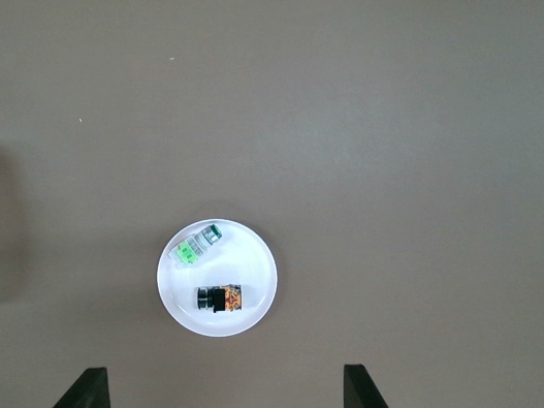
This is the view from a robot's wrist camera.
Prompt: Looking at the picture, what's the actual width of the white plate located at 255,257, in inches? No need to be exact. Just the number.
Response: 7

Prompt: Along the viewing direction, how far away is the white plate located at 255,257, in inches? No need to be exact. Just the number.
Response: 24

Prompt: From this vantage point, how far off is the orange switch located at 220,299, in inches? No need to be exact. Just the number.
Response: 24

